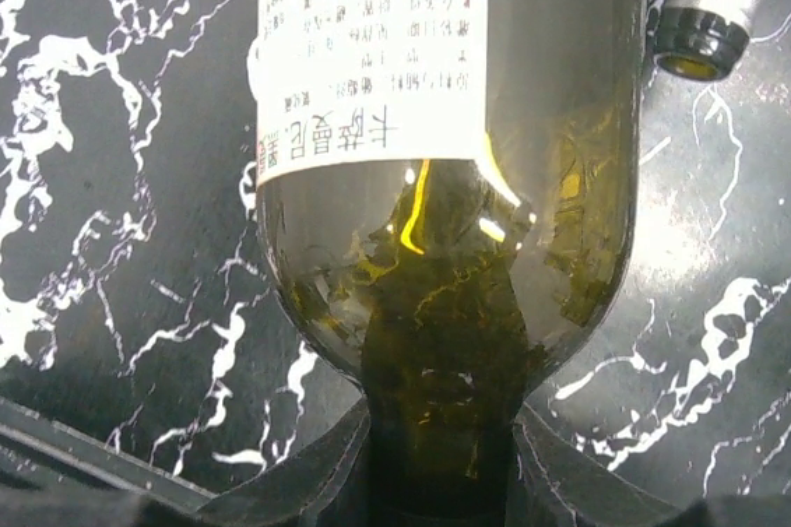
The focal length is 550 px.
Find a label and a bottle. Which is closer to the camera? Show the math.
Label: pixel (371, 76), depth ~ 7.8 cm
Bottle: pixel (703, 34), depth ~ 17.0 cm
Compare the depths: 7.8 < 17.0
Closer: label
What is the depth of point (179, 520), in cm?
4.0
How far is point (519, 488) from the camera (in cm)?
10.1
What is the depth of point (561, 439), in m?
0.107
